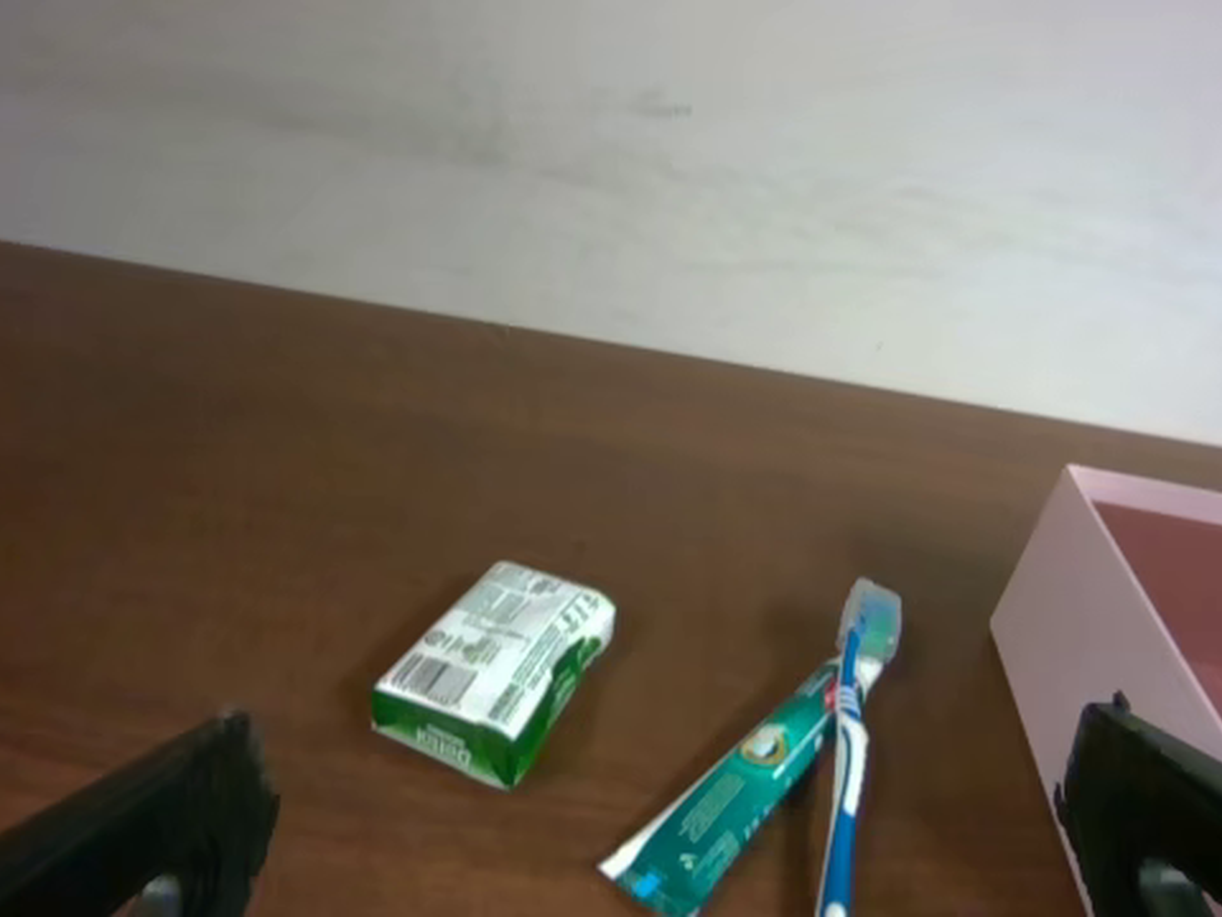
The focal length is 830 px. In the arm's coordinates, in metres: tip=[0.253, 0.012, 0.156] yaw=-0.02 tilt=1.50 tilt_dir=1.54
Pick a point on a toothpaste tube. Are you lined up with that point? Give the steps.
Toothpaste tube: pixel (668, 864)
Spot straight below the gripper: below the image
Error right in the image ~ 0.025 m
Error up in the image ~ 0.094 m
Image right, in the arm's axes = (cos(yaw), sin(yaw)) = (cos(-0.02), sin(-0.02)) = (1.000, -0.020)
Image up, in the arm's axes = (-sin(yaw), cos(yaw)) = (0.020, 1.000)
Move = error right * image right + error up * image up = 0.025 * (1.000, -0.020) + 0.094 * (0.020, 1.000) = (0.027, 0.093) m
New position = tip + move = (0.253, 0.012) + (0.027, 0.093) = (0.280, 0.105) m
Distance to move = sqrt(0.027**2 + 0.093**2) = 0.097 m
Lined up (within 0.02 m)? 0.097 >= 0.02, so no
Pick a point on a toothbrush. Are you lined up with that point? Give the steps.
Toothbrush: pixel (866, 638)
Spot straight below the gripper: below the image
Error right in the image ~ 0.102 m
Error up in the image ~ 0.188 m
Image right, in the arm's axes = (cos(yaw), sin(yaw)) = (cos(-0.02), sin(-0.02)) = (1.000, -0.020)
Image up, in the arm's axes = (-sin(yaw), cos(yaw)) = (0.020, 1.000)
Move = error right * image right + error up * image up = 0.102 * (1.000, -0.020) + 0.188 * (0.020, 1.000) = (0.106, 0.186) m
New position = tip + move = (0.253, 0.012) + (0.106, 0.186) = (0.359, 0.198) m
Distance to move = sqrt(0.106**2 + 0.186**2) = 0.214 m
Lined up (within 0.02 m)? 0.214 >= 0.02, so no
